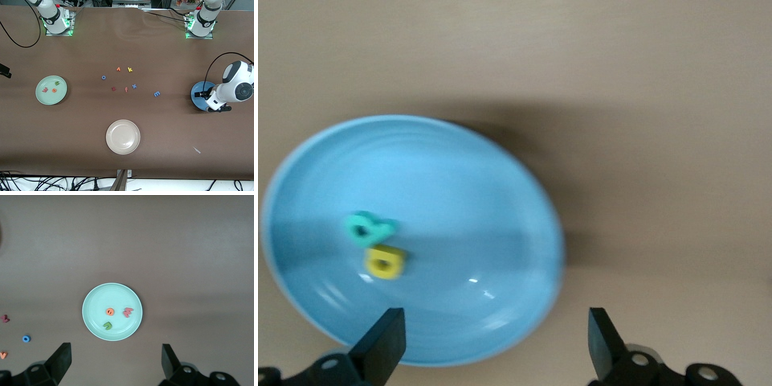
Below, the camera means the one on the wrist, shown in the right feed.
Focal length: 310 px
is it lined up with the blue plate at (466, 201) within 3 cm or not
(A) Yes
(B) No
B
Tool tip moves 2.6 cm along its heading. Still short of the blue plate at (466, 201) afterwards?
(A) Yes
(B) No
A
